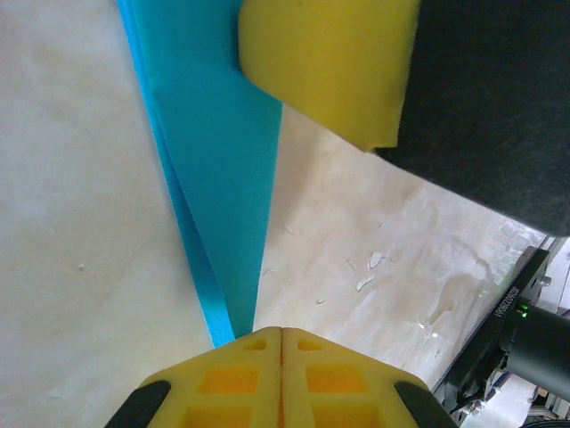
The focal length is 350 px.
How much do the fingers need to go left or right to get in line with the teal-blue paper sheet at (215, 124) (centimeters)? Format: JSON Positive means right.
Answer: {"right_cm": -1.4}
Which one, up or down in the camera frame, makes the tool point straight at the teal-blue paper sheet? Format: JSON
Answer: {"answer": "up"}
Checking: how far is the teal-blue paper sheet from my camera right now (centimeters)? Format: JSON
Answer: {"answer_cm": 7.3}
